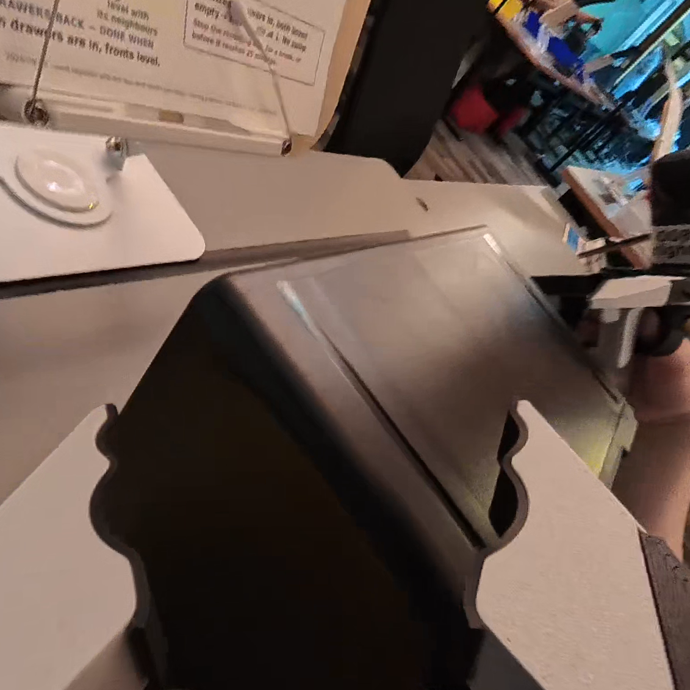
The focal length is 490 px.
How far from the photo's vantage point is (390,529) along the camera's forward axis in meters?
0.13

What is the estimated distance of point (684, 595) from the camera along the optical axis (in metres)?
0.07

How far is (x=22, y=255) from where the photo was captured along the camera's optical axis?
1.183ft

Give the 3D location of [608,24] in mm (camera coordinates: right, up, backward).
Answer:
(2606, 3063, -5857)

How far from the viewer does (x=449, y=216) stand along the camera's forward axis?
1134 mm

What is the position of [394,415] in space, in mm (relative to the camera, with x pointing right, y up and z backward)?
(16, -25, -160)

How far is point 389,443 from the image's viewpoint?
149 mm

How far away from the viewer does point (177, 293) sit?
44.1cm

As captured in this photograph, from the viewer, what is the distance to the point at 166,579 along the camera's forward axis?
18.4cm

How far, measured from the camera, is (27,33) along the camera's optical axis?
0.25 metres

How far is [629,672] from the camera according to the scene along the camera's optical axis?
0.193 ft

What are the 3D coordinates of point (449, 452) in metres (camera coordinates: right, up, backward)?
(0.035, -0.039, -0.166)
